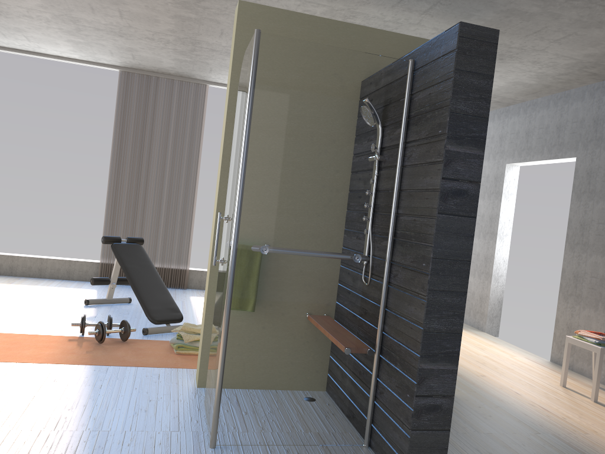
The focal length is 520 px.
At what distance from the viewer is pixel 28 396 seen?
9.79 feet

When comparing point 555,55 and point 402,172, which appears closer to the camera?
point 402,172

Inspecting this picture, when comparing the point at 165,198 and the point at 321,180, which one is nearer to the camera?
the point at 321,180

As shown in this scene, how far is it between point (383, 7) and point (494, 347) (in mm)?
3685

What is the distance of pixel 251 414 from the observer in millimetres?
2645

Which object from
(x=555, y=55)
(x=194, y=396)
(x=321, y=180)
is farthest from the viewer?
(x=555, y=55)

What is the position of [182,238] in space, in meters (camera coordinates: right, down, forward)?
(-1.59, 0.15, 6.95)

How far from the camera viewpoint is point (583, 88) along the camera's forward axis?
5208 millimetres

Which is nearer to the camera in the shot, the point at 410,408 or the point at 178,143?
the point at 410,408

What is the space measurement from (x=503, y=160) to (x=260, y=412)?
488cm

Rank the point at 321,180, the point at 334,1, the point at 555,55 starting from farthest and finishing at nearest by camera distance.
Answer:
the point at 555,55, the point at 334,1, the point at 321,180

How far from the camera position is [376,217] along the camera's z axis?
274 cm

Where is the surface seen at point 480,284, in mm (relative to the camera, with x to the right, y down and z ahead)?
(2231, 722, 6563)

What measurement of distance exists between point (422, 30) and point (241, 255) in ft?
8.75

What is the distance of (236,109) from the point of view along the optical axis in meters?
3.07

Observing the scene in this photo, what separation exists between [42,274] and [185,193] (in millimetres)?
2047

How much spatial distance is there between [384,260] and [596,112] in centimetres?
351

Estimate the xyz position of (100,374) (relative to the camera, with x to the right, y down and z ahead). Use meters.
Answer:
(-1.33, 0.97, 3.46)

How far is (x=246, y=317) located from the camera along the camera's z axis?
8.56ft

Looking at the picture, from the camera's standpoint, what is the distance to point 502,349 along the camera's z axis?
18.2ft

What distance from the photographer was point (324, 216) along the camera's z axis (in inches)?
105

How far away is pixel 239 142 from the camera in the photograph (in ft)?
8.90

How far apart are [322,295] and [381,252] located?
1.27 ft
